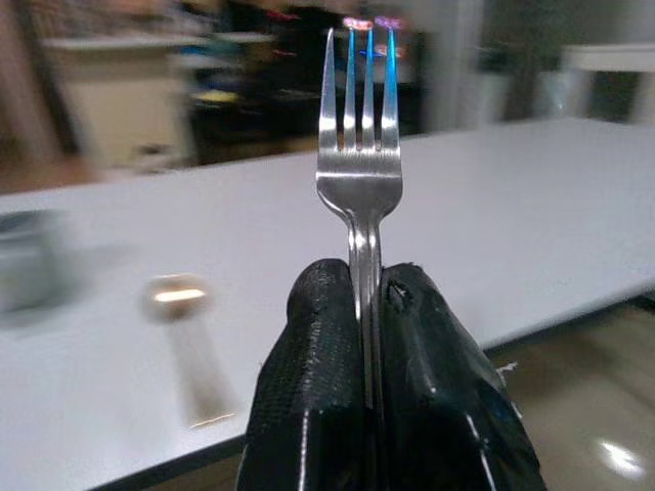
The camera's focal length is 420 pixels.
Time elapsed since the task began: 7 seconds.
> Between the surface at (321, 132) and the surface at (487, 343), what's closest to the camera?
The surface at (321, 132).
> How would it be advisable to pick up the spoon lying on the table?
It is advisable to grasp the spoon by its handle and lift it gently from the table.
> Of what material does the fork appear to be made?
The fork appears to be made of metal.
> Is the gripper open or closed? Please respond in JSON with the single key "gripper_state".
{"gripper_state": "closed"}
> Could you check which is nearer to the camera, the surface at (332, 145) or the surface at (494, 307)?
The surface at (332, 145).
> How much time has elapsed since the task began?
7 seconds
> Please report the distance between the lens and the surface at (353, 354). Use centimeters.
6.6 cm.
